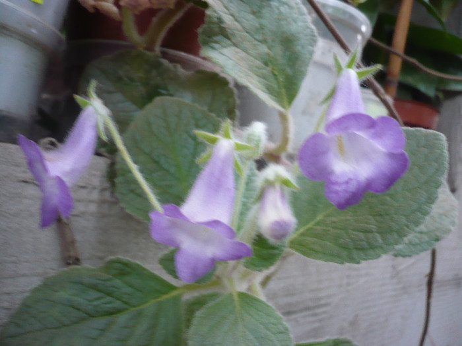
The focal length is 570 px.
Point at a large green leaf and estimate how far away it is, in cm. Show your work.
Position in the image: (373, 209)
Endpoints: (297, 251), (446, 164)
Apparent size = sqrt((446 - 297)**2 + (251 - 164)**2) = 173 px
Real size ~ 6.7 cm
Depth = focal length * real size / apparent size = 570 * 6.7 / 173 = 22.1 cm
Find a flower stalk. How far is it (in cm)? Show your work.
Position in the image: (132, 164)
Endpoints: (105, 116), (160, 211)
Apparent size = sqrt((160 - 105)**2 + (211 - 116)**2) = 110 px
Real size ~ 4.0 cm
Depth = focal length * real size / apparent size = 570 * 4.0 / 110 = 20.7 cm
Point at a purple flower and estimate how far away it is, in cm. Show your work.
Position in the image: (203, 219)
Endpoints: (185, 281), (227, 139)
Apparent size = sqrt((227 - 185)**2 + (281 - 139)**2) = 148 px
Real size ~ 4.6 cm
Depth = focal length * real size / apparent size = 570 * 4.6 / 148 = 17.7 cm
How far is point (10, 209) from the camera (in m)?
0.23
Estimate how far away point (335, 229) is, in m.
0.23
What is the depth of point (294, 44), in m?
0.24
